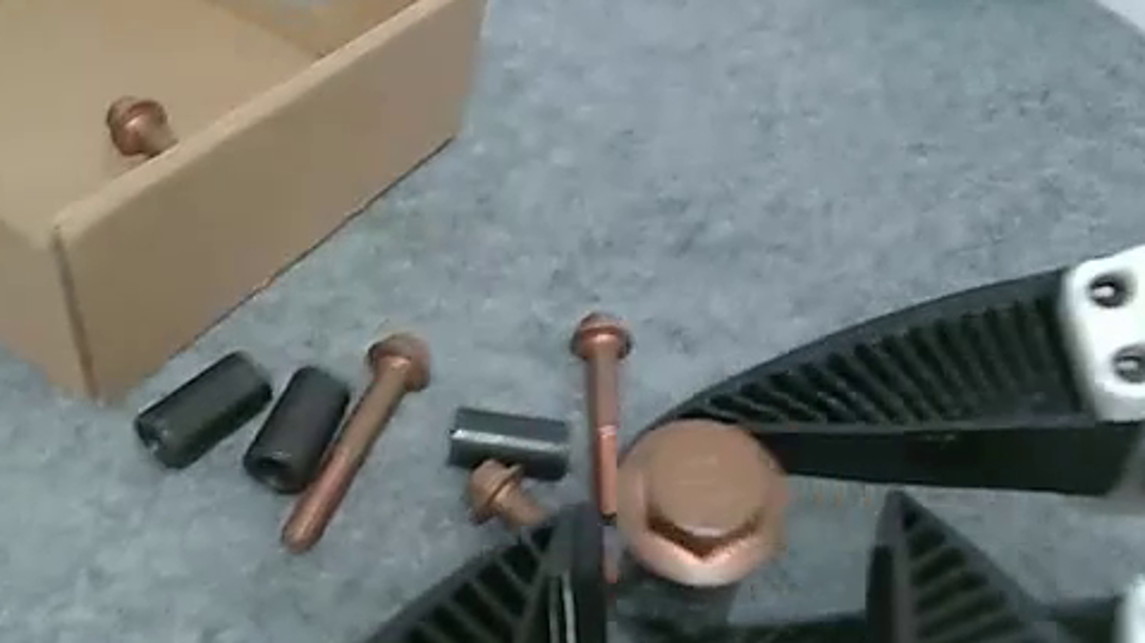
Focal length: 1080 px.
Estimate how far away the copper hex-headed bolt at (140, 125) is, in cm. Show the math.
True size ≈ 1.9 cm
Endpoints: (111, 137), (166, 115)
Size in pixels = √((166 - 111)² + (137 - 115)²) = 59 px
Depth = focal length × true size / size in pixels = 1080 × 1.9 / 59 = 34.8 cm
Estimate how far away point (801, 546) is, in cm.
33.8
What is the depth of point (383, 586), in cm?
29.3
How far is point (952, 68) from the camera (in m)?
0.58
